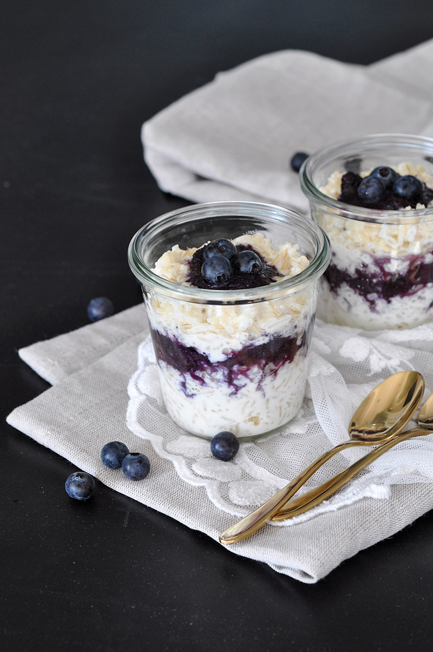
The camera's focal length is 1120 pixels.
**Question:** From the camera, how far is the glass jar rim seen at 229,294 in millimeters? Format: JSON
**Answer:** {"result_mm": 475}

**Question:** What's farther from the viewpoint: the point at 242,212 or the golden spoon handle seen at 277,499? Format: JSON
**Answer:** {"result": "point at 242,212"}

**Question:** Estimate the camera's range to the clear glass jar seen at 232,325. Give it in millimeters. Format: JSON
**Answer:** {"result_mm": 484}

